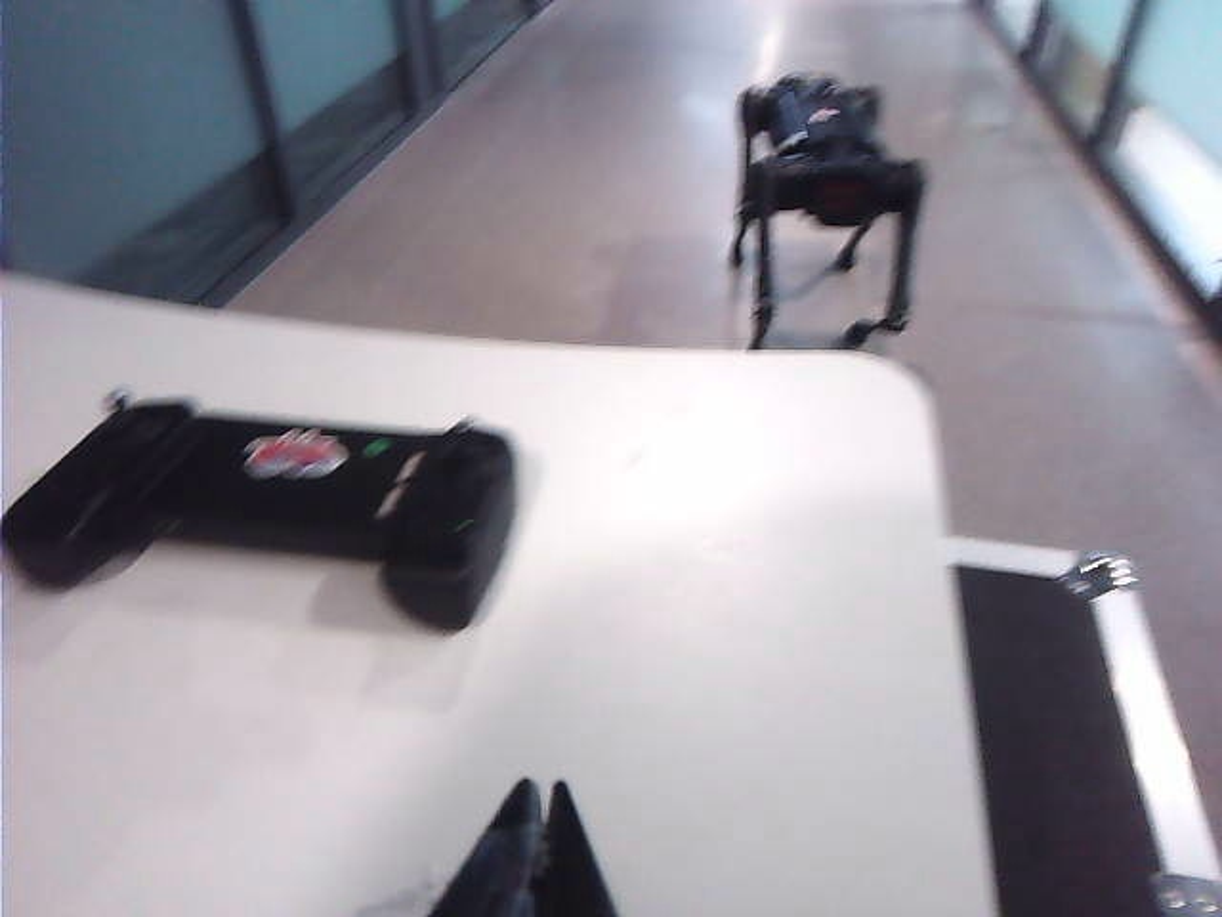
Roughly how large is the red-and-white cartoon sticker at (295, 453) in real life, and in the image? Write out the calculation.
Real span ≈ 4.9 cm
Endpoints: (245, 453), (346, 453)
Span in the image = 346 - 245 = 101 px
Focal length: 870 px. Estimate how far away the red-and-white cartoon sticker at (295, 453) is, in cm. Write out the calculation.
Distance = focal length × real span / span in the image = 870 × 4.9 / 101 = 42.2 cm
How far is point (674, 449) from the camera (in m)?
0.474
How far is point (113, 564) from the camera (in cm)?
41.2
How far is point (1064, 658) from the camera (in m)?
0.597
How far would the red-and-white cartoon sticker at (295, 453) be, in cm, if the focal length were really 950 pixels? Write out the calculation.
Distance = focal length × real span / span in the image = 950 × 4.9 / 101 = 46.1 cm
